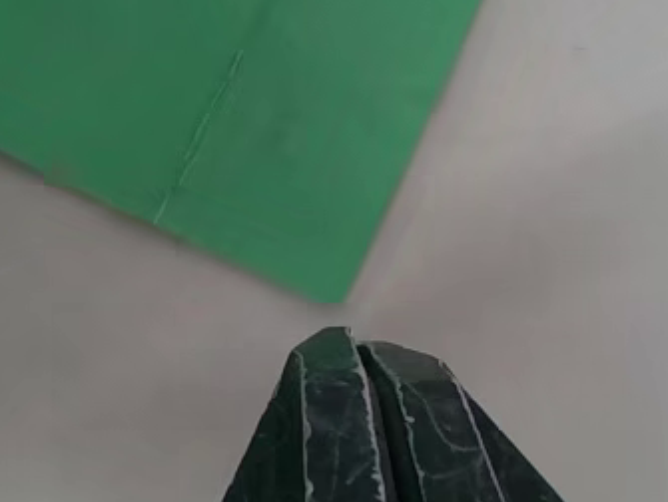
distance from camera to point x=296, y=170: 5.3 inches
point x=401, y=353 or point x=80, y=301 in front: point x=401, y=353
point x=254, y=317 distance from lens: 5.1 inches
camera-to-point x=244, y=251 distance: 5.1 inches
